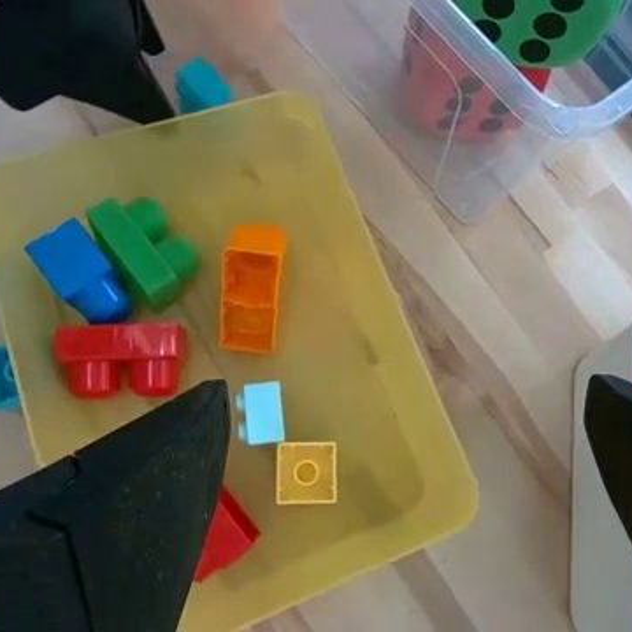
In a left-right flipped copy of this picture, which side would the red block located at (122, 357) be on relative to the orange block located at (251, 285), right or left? right
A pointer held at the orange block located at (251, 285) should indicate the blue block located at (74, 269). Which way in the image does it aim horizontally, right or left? left
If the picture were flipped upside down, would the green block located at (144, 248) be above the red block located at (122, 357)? no
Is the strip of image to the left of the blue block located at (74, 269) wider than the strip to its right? no
